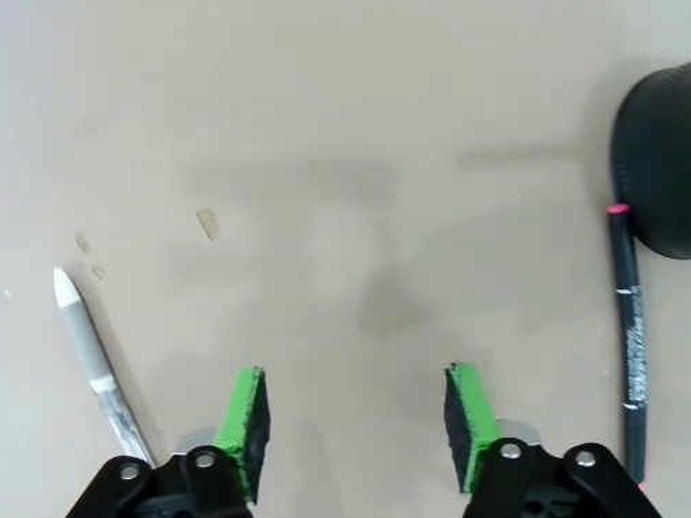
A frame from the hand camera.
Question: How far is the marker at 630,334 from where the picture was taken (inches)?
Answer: 7.1 in

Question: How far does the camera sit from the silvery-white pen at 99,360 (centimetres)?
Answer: 19.3 cm

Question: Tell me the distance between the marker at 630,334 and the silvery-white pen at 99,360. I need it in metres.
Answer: 0.222 m

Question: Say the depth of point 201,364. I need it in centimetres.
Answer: 19.7 cm

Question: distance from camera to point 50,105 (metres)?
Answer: 0.186 m

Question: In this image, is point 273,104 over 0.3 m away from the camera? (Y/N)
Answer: N

